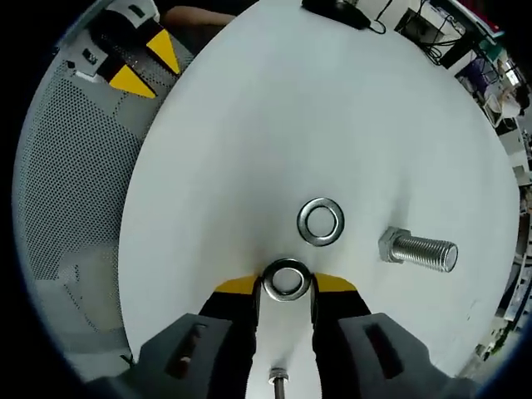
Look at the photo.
> Tell me how wide the silver metal washer at <318, 203> is. Round it.
4 cm
> Along the viewing direction, how far away is the silver metal washer at <318, 203>?
(A) 13 cm
(B) 26 cm
(C) 6 cm
(D) 3 cm
(A) 13 cm
